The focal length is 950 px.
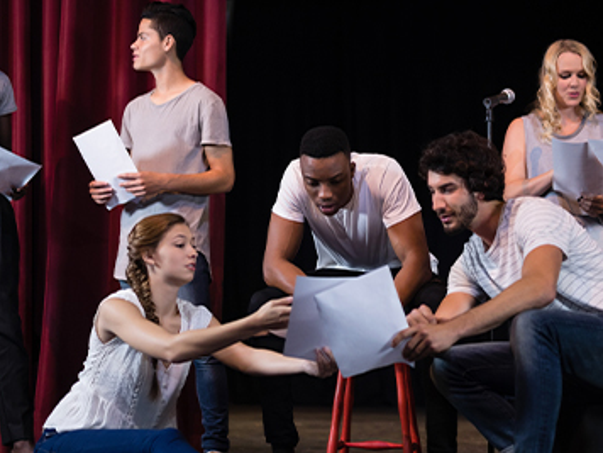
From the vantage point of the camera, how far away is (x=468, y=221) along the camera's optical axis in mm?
2329

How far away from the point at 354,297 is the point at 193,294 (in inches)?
36.0

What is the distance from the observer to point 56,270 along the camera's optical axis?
346cm

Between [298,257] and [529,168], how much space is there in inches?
124

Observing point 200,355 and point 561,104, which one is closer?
point 200,355

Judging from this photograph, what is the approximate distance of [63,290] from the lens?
3.46 m

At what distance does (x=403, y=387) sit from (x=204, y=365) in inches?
23.0

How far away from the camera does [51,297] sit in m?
3.45

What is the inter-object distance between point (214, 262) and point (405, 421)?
1.06m

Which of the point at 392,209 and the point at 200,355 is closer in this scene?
the point at 200,355

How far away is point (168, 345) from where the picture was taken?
2.14m

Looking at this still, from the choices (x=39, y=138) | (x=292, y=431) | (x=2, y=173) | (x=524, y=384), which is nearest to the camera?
(x=524, y=384)

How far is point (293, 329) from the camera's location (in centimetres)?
213

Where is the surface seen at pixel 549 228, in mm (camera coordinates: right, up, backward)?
(582, -4, -2212)

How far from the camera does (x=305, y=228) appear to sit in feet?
20.2

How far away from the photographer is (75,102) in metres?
3.57

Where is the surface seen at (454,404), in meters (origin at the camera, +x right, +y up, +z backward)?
(0.40, -0.46, -2.44)

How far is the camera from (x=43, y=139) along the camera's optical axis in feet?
11.9

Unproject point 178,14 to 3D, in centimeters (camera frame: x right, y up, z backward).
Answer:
(-40, 70, -317)

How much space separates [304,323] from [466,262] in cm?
56

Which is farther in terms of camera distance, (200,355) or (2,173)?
(2,173)

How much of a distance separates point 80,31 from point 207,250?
1.07m

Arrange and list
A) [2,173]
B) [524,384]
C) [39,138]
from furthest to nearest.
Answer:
[39,138]
[2,173]
[524,384]
